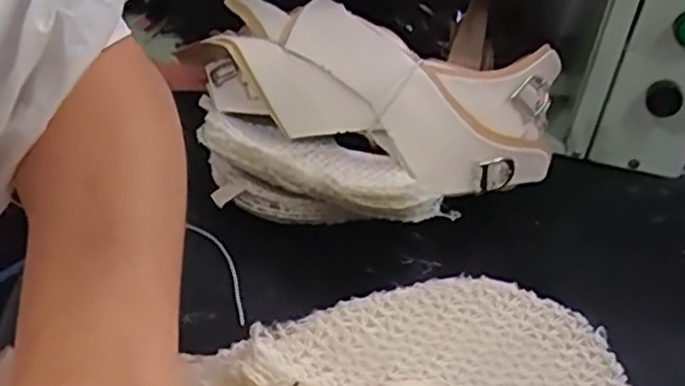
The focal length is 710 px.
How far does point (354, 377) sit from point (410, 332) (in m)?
0.049

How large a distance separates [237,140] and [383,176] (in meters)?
0.112

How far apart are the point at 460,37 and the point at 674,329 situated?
0.339 meters

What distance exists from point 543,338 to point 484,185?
0.508 feet

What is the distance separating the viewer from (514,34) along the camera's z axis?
2.459 feet

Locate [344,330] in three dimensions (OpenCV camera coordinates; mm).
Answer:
(1, 75, 389)

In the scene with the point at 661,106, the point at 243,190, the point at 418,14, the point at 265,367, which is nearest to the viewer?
the point at 265,367

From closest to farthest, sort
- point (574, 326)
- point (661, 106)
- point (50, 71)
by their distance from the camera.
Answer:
point (50, 71), point (574, 326), point (661, 106)

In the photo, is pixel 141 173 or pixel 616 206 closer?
pixel 141 173

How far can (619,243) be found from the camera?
26.77 inches

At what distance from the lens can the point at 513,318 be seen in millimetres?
420

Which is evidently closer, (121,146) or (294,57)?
(121,146)

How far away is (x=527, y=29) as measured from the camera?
74.4cm

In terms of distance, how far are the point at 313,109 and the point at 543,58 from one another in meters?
0.180

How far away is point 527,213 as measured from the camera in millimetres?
770

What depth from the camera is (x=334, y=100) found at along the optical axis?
1.750 ft

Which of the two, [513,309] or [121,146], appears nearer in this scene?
[121,146]

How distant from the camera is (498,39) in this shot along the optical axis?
0.756 metres

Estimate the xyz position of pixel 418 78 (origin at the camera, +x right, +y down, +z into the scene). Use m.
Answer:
(0.058, -0.087, 0.545)

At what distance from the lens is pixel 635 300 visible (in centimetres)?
67.5

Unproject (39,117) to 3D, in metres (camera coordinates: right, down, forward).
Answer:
(-0.119, -0.030, 0.278)

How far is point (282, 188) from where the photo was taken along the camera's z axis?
51.9 centimetres

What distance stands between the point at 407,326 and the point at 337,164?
0.164m
